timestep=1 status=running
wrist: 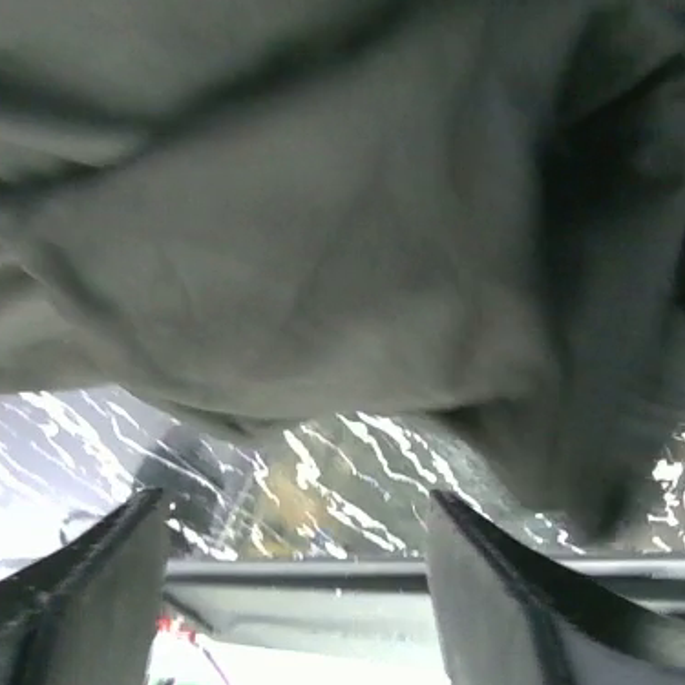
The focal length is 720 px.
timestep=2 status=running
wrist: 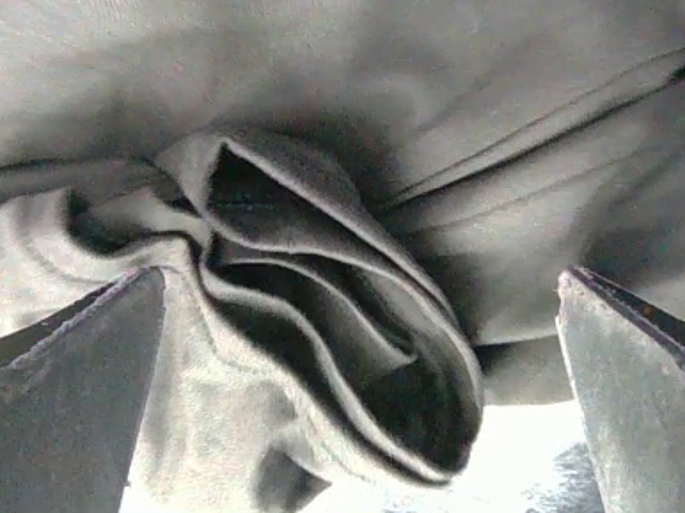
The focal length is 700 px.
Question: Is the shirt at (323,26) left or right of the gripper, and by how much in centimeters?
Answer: left: 0.7

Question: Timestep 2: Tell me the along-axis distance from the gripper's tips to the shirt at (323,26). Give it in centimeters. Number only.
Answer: 4.1

